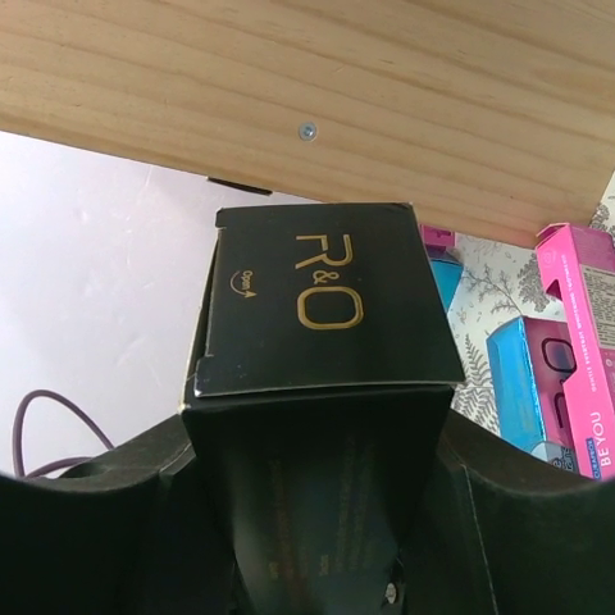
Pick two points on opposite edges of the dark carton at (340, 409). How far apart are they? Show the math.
Real span ≈ 3.9 cm
Opposite edges: (183, 409), (447, 409)
Apparent span = 447 - 183 = 264 px
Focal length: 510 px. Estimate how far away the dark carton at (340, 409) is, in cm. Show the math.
Depth = focal length · real span / apparent span = 510 · 3.9 / 264 = 7.5 cm
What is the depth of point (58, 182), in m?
0.746
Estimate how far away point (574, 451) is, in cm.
29.1
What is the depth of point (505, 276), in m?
0.426
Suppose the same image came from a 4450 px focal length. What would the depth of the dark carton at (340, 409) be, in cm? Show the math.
Depth = focal length · real span / apparent span = 4450 · 3.9 / 264 = 65.7 cm
